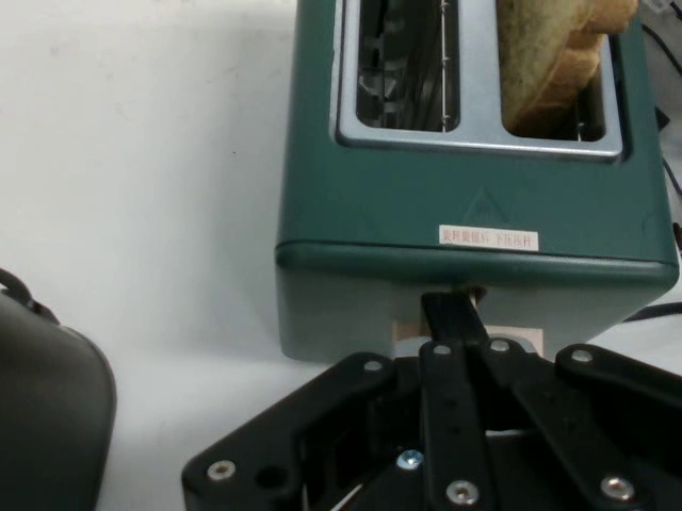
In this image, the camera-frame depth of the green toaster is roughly 19.9 centimeters.
